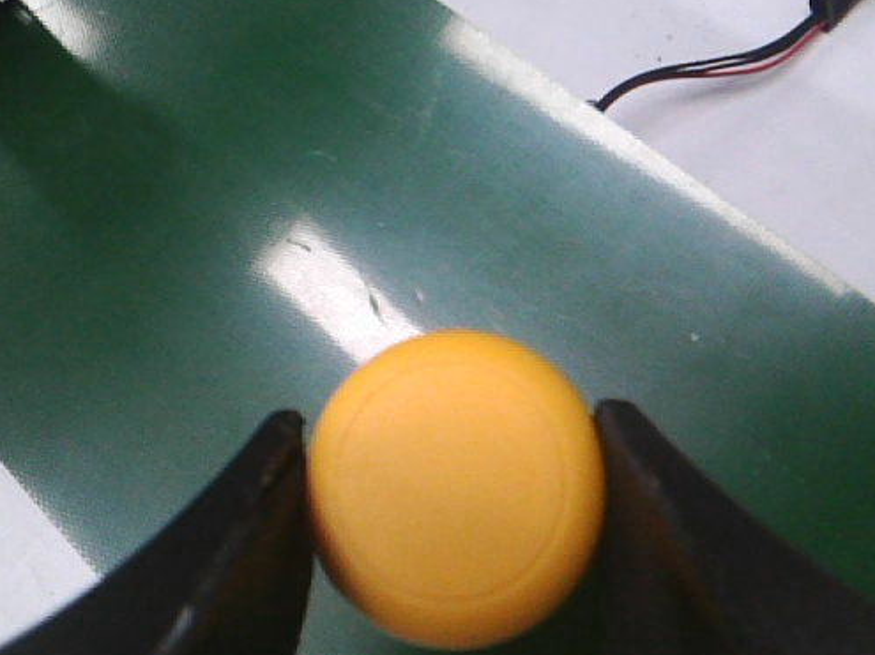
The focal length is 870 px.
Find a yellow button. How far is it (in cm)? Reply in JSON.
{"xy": [456, 470], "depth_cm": 10.1}
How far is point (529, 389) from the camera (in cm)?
10.6
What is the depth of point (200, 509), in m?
0.087
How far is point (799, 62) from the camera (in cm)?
27.3
